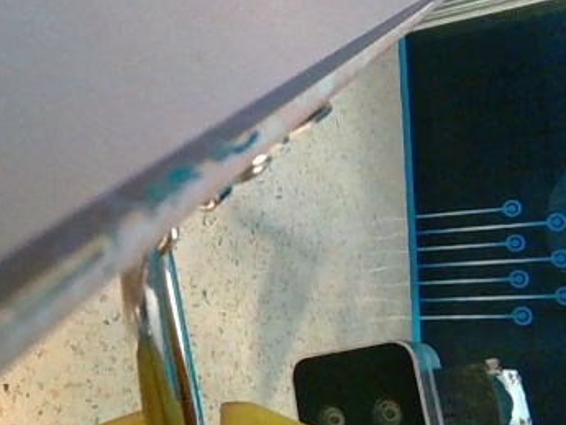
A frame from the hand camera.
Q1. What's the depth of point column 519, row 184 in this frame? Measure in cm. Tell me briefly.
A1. Point column 519, row 184 has a depth from the camera of 70.0 centimeters.

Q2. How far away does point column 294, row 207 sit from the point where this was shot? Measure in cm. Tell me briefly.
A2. Point column 294, row 207 appears at a camera distance of 37.5 centimeters.

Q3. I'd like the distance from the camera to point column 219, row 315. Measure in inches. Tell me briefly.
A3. In camera coordinates, point column 219, row 315 has a depth of 11.0 inches.

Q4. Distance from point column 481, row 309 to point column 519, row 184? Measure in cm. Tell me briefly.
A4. Taking depth into account, point column 519, row 184 and point column 481, row 309 are 13.6 centimeters apart.

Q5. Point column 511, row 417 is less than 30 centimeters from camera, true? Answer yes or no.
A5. yes

